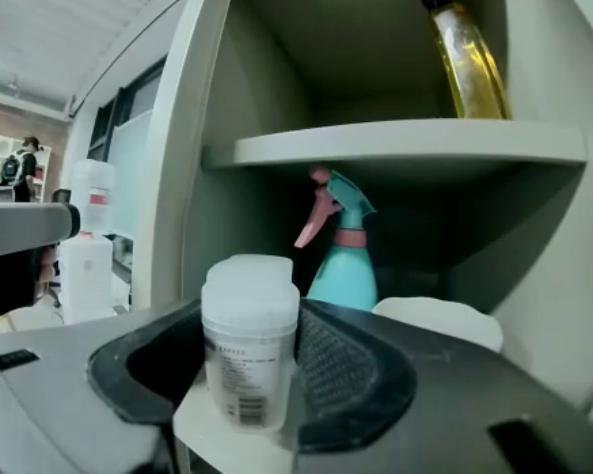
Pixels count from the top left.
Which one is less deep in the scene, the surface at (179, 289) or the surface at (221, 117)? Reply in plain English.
I'd say the surface at (179, 289).
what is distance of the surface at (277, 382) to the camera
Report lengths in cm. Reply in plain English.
Close to 9.4 cm.
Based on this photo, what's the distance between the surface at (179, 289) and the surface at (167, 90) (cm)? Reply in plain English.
About 14.7 cm.
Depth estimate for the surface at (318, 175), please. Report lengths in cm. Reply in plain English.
17.4 cm or so.
